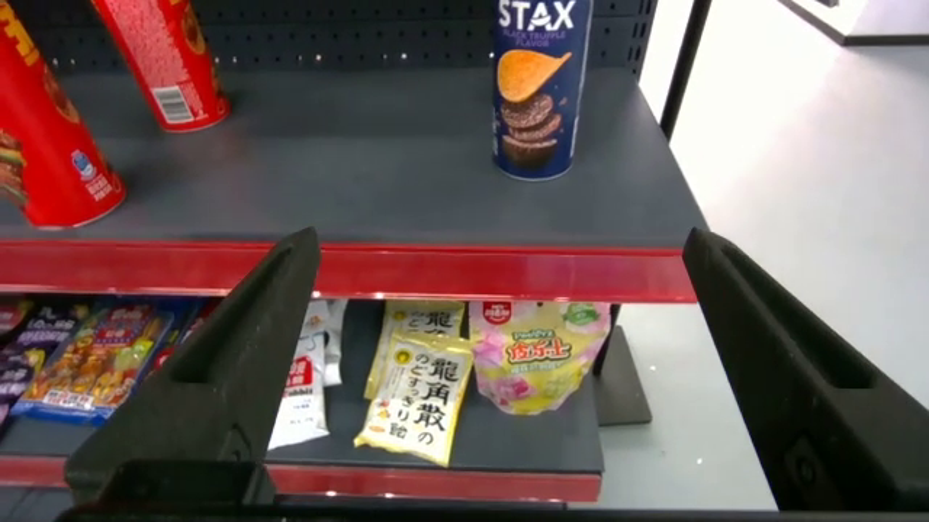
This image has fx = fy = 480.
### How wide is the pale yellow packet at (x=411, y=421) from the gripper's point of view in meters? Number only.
0.121

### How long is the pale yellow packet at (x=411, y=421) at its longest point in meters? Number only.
0.188

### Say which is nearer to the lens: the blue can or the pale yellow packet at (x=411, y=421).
blue can

